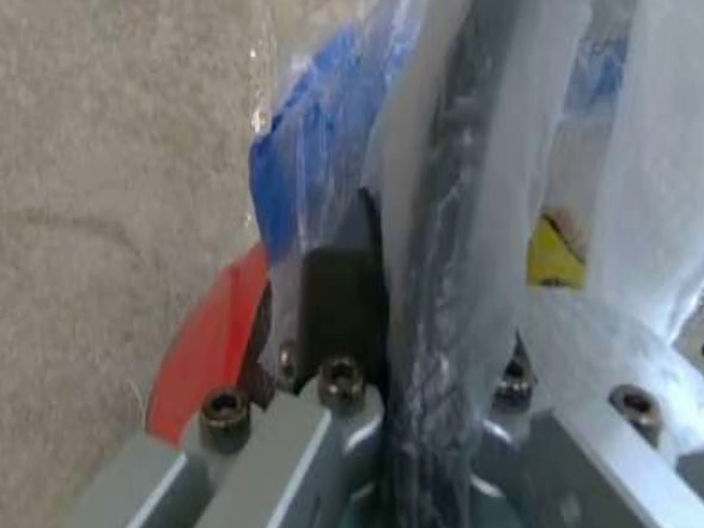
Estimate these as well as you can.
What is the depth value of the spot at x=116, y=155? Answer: The scene depth at the spot at x=116, y=155 is 0.375m.
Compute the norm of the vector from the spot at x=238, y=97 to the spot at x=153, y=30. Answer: distance from the spot at x=238, y=97 to the spot at x=153, y=30 is roughly 0.069m
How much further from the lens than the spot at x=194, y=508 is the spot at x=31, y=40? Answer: The extra depth of the spot at x=31, y=40 over the spot at x=194, y=508 is 0.272m.
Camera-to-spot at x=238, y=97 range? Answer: The distance from the camera to the spot at x=238, y=97 is 0.434m.
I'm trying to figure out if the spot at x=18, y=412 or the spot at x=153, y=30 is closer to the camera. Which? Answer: Looking at the spot at x=18, y=412 and the spot at x=153, y=30, the camera sits closer to the spot at x=18, y=412.
